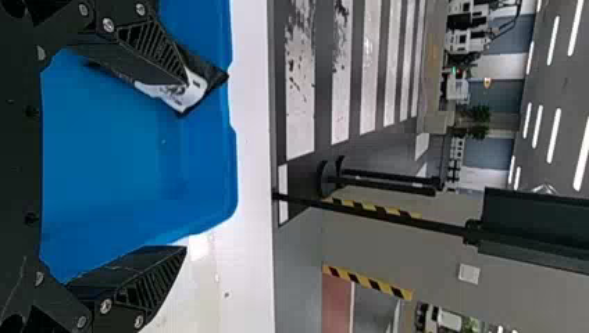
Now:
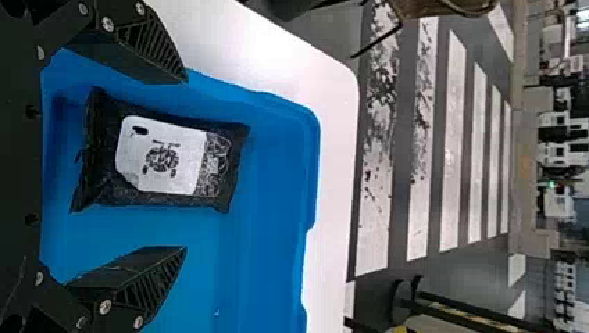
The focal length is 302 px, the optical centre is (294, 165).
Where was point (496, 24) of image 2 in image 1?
out of view
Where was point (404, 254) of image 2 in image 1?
[329, 139]
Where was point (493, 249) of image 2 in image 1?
[404, 130]
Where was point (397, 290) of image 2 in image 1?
[324, 170]
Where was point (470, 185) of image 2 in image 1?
[386, 74]
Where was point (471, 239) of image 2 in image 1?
[386, 123]
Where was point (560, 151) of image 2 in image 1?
[463, 39]
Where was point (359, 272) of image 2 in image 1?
[289, 156]
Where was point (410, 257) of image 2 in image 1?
[334, 141]
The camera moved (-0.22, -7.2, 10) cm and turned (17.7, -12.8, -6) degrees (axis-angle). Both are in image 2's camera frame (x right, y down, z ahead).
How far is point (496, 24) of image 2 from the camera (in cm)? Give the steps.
In image 1: out of view, so can't triangulate
Estimated depth ≈ 455.0 cm
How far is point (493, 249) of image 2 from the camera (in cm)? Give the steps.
In image 1: (404, 130)
Lens distortion: small
Without the rotation = (404, 130) rotated by (-17.7, 12.8, 6) degrees = (491, 243)
Disparity in y = 243 - 249 = -6 px, too small to triangulate
Estimated depth ≈ 450.5 cm
